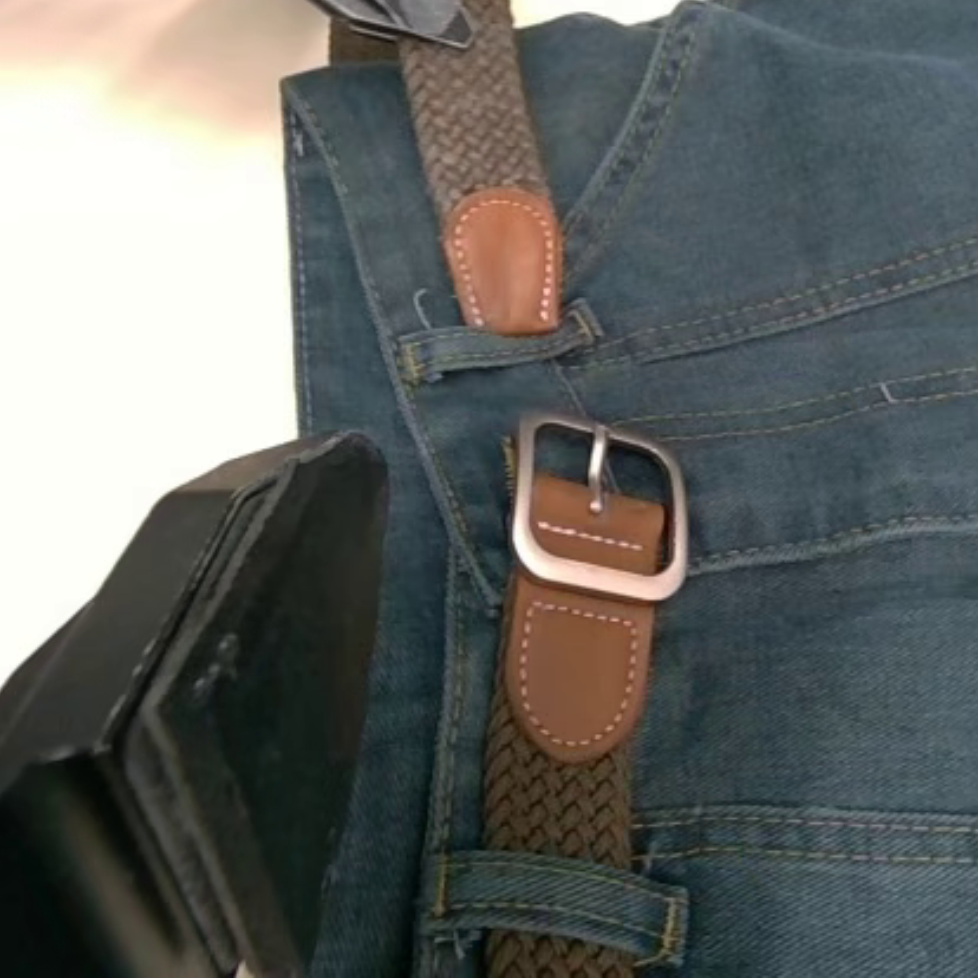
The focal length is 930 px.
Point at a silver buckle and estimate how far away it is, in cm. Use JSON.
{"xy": [553, 570], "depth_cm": 19.0}
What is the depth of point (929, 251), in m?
0.25
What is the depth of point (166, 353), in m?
0.26
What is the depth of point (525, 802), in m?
0.17
